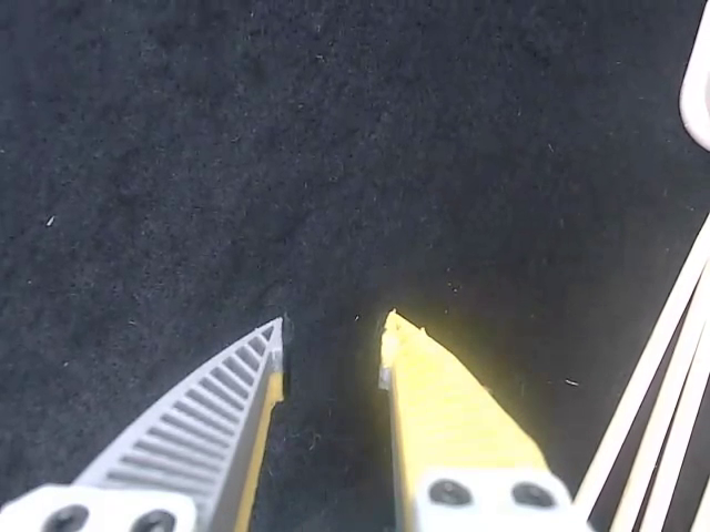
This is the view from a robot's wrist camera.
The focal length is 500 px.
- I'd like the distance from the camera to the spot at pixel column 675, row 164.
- 17.8 centimetres
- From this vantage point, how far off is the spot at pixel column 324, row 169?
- 16.5 centimetres
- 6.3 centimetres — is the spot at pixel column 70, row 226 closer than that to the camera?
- no
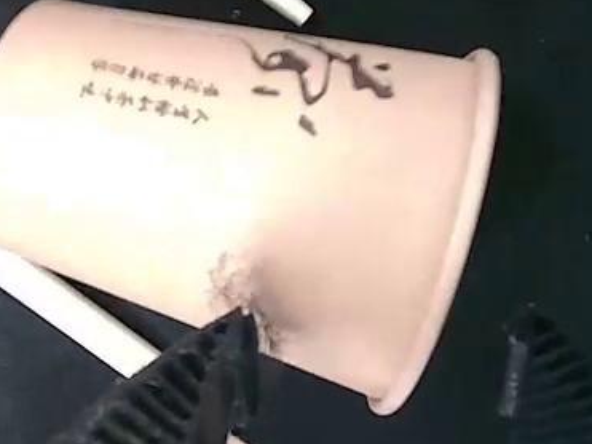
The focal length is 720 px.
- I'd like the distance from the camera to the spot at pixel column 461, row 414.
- 20.8 centimetres
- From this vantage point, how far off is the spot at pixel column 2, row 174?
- 15.1 centimetres
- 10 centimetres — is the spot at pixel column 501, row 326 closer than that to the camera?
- no
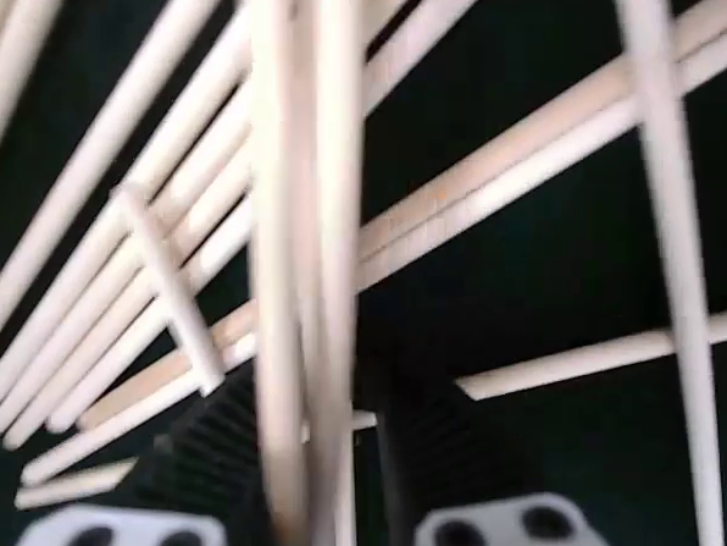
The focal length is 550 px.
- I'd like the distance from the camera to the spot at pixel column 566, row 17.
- 9.2 centimetres
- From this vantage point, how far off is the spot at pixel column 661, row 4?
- 8.8 centimetres
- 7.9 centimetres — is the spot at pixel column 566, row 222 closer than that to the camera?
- no
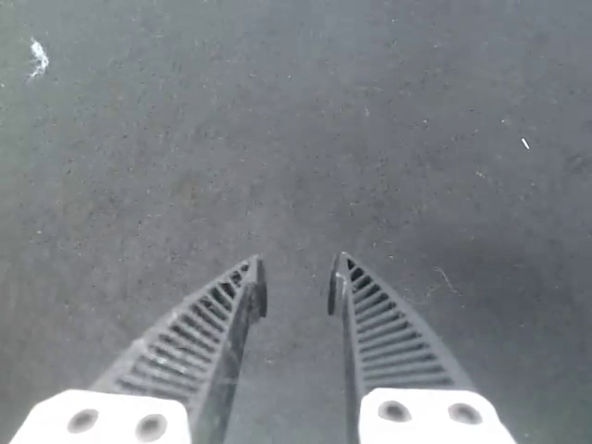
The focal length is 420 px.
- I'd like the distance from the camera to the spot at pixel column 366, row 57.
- 19.8 centimetres
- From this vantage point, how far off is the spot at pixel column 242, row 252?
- 19.6 centimetres
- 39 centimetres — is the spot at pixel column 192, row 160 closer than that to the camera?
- yes
